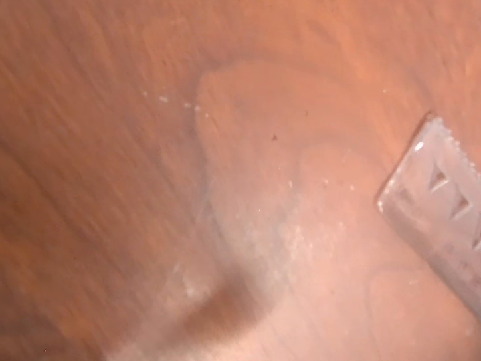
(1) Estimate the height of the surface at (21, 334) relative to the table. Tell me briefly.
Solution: It's 0.0 in up.
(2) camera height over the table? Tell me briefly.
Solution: It's 3.5 in up.
